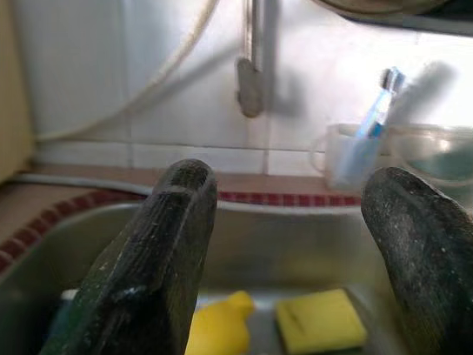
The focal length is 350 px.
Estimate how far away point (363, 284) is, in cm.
45.0
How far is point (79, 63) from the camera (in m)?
0.446
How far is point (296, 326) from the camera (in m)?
0.412
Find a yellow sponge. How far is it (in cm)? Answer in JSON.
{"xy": [318, 323], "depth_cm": 41.7}
